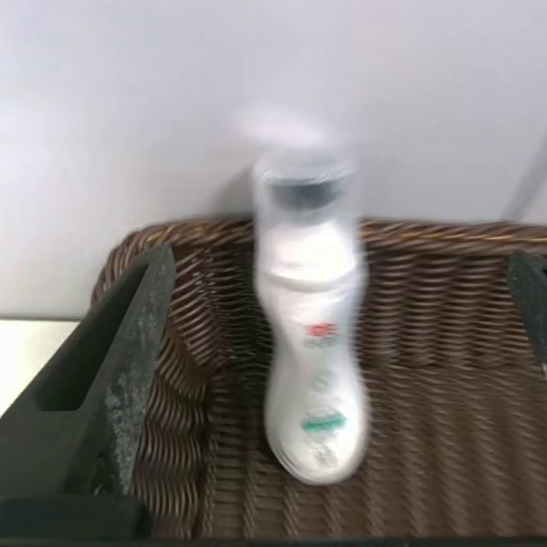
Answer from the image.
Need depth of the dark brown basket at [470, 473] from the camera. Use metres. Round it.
~0.26 m.
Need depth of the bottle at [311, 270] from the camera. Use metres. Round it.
~0.19 m.
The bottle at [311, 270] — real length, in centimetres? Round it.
~16 cm.
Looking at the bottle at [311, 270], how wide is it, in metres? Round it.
~0.04 m.
